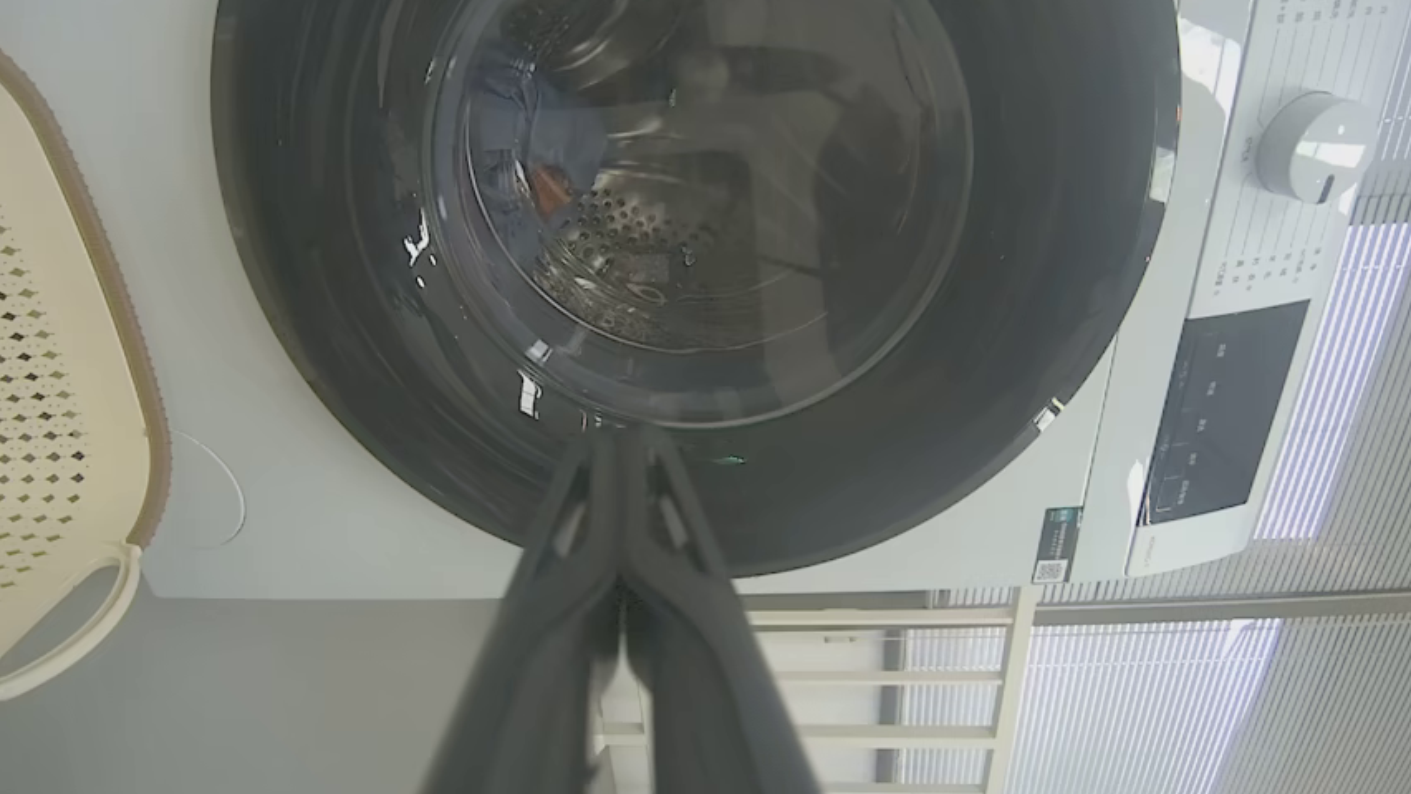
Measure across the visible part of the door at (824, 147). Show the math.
True span ≈ 43.1 cm
Edge pixels: (217, 147), (1171, 147)
Apparent span = 1171 - 217 = 954 px
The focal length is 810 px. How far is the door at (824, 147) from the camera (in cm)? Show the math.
Distance from the camera = focal length × true span / apparent span = 810 × 43.1 / 954 = 36.6 cm
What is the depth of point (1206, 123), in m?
0.36
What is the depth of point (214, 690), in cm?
66.6
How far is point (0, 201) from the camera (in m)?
0.39
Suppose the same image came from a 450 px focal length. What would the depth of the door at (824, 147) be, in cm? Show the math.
Distance from the camera = focal length × true span / apparent span = 450 × 43.1 / 954 = 20.3 cm
